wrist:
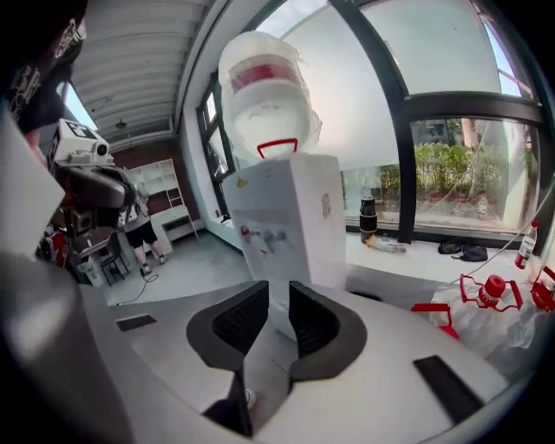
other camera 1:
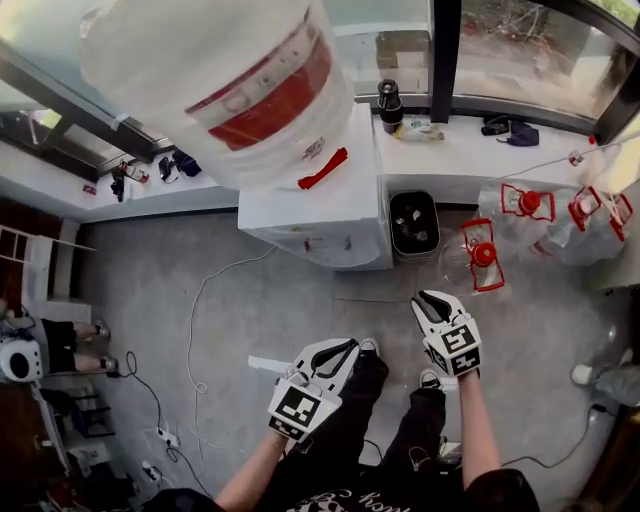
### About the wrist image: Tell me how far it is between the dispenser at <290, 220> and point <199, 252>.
2194 mm

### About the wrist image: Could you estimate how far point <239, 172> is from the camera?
318 mm

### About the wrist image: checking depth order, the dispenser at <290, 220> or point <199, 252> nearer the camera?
the dispenser at <290, 220>

